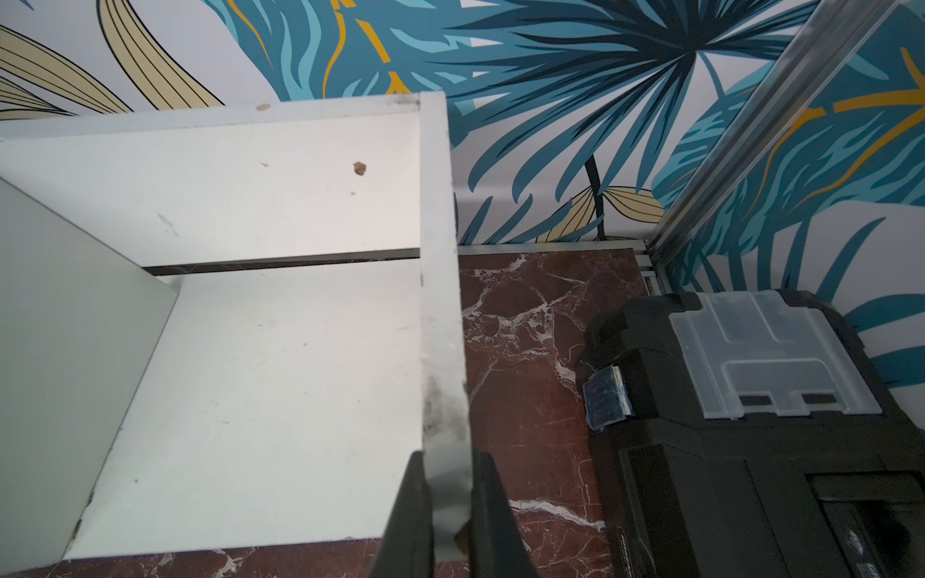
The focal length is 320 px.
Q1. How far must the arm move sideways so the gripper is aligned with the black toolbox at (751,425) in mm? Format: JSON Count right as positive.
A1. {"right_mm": 217}

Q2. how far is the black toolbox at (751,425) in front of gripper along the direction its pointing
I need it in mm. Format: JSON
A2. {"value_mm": 109}

